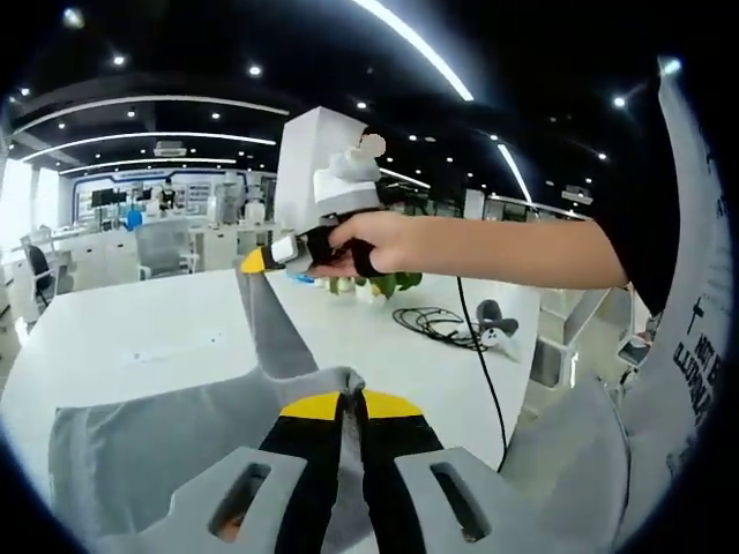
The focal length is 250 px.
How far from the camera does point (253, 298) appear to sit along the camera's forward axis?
11.02 inches

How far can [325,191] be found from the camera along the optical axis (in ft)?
0.78

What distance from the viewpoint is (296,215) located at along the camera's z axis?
11.000 ft

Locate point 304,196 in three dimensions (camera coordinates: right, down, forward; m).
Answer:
(-0.786, -1.176, 3.200)

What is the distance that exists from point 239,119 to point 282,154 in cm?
137.2

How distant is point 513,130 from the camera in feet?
9.50

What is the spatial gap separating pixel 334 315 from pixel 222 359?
1.196 ft

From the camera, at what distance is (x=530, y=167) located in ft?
12.55

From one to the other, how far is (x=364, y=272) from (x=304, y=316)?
1.522 ft

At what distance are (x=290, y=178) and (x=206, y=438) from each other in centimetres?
376.4

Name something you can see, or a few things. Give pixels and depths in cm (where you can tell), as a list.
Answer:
- grey towel (173,427): 23.2 cm
- white table (140,323)

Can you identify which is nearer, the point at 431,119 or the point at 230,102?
the point at 230,102

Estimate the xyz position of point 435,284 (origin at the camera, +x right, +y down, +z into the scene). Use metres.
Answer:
(0.383, 0.014, 1.218)

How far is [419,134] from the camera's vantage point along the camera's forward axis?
389.2 cm

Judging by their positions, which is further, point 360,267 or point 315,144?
point 315,144

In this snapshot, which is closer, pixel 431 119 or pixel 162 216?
pixel 162 216

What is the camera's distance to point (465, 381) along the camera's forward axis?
1.533 ft

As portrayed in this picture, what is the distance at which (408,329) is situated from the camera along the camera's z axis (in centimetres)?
69.3
